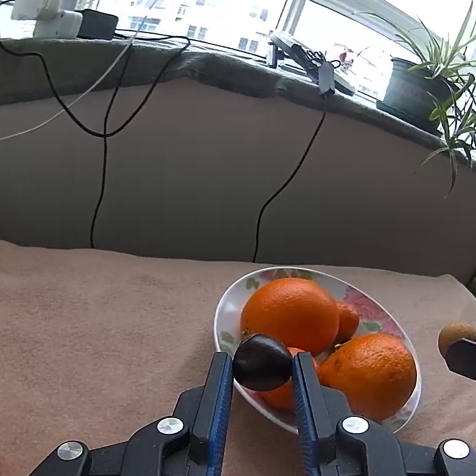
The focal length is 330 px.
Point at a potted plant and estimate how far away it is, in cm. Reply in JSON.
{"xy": [438, 90], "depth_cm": 44.0}
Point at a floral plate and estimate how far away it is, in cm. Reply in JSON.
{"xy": [375, 318], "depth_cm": 30.7}
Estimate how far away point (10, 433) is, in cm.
14.4
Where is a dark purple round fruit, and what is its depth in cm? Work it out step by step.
Pixel: (261, 362)
Edges: (262, 334), (262, 391)
Apparent span = 391 - 334 = 57 px
Real span ≈ 2.3 cm
Distance from the camera = focal length * real span / apparent span = 330 * 2.3 / 57 = 13.3 cm
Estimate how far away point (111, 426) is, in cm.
17.9
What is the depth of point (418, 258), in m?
0.679
